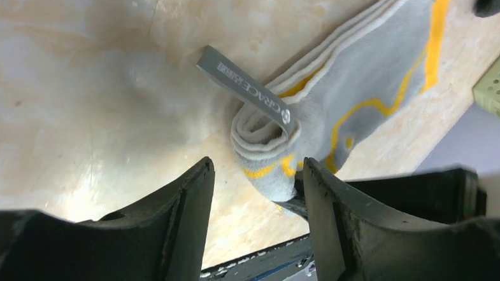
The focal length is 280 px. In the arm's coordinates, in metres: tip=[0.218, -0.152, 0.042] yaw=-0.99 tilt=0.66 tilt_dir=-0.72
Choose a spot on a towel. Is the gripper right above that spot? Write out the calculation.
Towel: pixel (359, 77)
Going straight down, the gripper lands at: (242, 148)
Gap right in the picture ≈ 0.109 m
Gap up in the picture ≈ 0.009 m
Picture right, in the arm's axes = (cos(yaw), sin(yaw)) = (cos(-0.99), sin(-0.99)) = (0.549, -0.836)
Picture up, in the arm's axes = (-sin(yaw), cos(yaw)) = (0.836, 0.549)
Move = gap right · picture right + gap up · picture up = 0.109 · (0.549, -0.836) + 0.009 · (0.836, 0.549) = (0.067, -0.086) m
New position = tip + move = (0.218, -0.152) + (0.067, -0.086) = (0.285, -0.238) m
Distance to move = √(0.067² + (-0.086)²) = 0.109 m
Lined up (within 0.02 m)? 0.109 ≥ 0.02, so no
